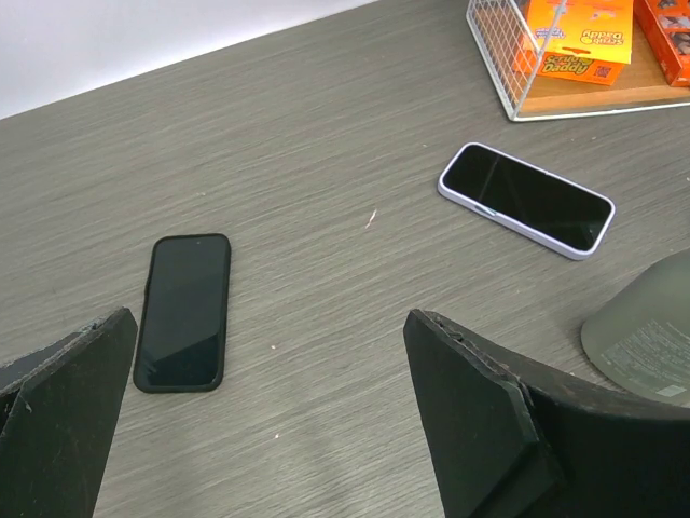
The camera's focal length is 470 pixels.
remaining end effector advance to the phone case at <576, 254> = 18.5 centimetres
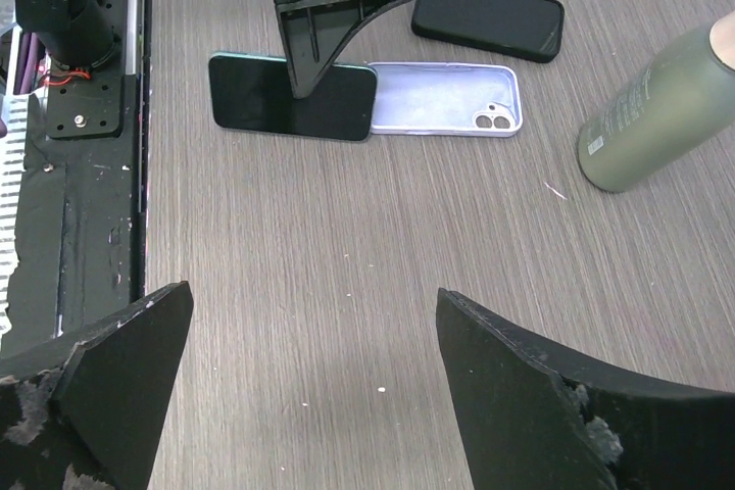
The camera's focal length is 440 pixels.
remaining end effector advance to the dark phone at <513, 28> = 37.2 centimetres
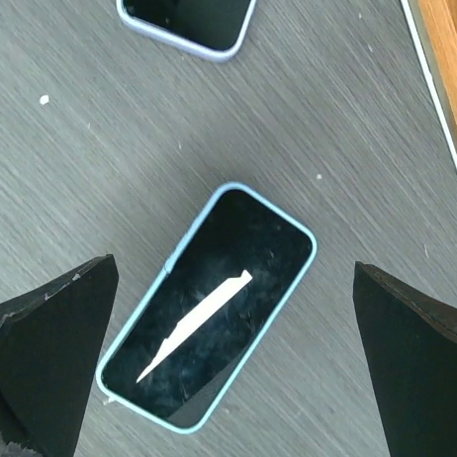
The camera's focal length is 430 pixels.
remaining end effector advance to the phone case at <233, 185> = 10.0 centimetres
